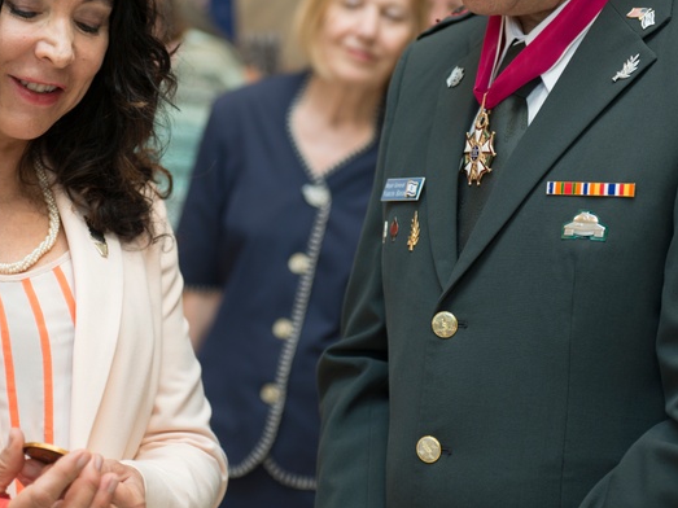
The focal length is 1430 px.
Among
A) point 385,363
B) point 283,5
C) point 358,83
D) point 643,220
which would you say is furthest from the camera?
point 283,5

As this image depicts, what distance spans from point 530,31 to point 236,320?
1.62 meters

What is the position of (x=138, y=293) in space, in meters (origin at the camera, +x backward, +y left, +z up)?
(-2.03, 0.29, -0.06)

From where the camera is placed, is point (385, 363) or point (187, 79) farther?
point (187, 79)

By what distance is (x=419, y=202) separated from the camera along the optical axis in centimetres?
199

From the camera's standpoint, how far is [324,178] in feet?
11.2

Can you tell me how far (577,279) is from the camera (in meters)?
1.75

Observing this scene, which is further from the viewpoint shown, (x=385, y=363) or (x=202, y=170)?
(x=202, y=170)

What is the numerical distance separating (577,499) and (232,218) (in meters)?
1.80

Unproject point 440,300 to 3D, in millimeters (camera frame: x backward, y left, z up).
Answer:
(-1861, -131, -60)

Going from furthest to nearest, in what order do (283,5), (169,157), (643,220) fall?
(283,5) → (169,157) → (643,220)

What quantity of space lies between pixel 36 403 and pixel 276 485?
5.09ft

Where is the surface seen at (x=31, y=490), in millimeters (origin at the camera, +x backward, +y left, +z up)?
(-1642, 356, -275)

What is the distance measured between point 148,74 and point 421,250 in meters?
0.55

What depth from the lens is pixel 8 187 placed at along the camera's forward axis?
2.05 m

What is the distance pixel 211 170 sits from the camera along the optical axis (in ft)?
11.6

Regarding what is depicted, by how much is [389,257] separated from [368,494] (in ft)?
1.11

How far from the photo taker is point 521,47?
1946 millimetres

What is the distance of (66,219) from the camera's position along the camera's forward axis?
2.04m

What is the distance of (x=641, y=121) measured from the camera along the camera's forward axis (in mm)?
1763

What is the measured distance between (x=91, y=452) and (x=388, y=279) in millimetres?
500

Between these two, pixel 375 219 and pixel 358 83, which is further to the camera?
pixel 358 83

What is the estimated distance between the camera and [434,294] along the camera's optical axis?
188 centimetres
